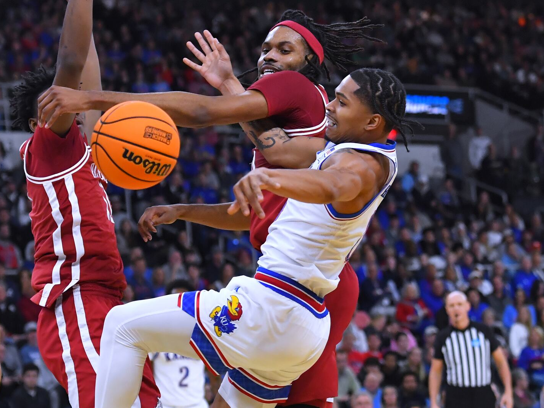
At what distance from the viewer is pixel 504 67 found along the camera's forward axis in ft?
70.4

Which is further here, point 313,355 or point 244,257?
point 244,257

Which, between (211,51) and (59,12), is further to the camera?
(59,12)

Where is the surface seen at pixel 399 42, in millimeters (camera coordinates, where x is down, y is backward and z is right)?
(-4227, -20606, 3335)

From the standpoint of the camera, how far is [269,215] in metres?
4.05

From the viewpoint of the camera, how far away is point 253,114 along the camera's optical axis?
3.81 meters

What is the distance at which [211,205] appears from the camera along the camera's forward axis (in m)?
4.69

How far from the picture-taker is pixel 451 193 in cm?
1735

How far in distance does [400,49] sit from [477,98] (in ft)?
7.72

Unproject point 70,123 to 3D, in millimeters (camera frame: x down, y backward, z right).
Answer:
(-410, -4044, -1031)

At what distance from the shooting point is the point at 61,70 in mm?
3892

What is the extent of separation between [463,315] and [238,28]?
37.5 feet

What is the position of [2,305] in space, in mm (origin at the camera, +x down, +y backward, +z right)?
(1269, -9890, -3357)

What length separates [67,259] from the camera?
4154 millimetres

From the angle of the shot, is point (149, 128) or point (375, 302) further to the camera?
point (375, 302)

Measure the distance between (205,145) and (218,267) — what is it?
361cm

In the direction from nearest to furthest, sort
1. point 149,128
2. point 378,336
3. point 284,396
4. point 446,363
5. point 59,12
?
point 149,128 → point 284,396 → point 446,363 → point 378,336 → point 59,12

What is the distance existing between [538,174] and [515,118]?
7.58 ft

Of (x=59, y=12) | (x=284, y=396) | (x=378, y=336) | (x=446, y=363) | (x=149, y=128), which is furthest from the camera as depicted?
(x=59, y=12)

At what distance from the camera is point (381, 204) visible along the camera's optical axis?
51.2 feet

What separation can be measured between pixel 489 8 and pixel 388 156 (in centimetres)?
2133

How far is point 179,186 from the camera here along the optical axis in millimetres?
13503

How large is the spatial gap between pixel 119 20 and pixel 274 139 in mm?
13927
